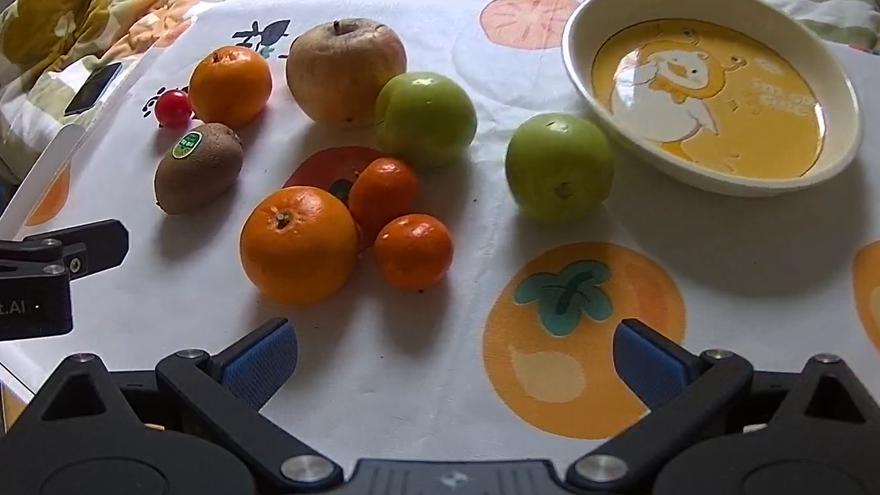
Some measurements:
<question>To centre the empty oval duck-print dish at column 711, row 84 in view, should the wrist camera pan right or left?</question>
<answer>Right</answer>
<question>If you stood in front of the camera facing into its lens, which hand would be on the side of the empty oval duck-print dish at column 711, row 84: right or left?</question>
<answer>Left</answer>
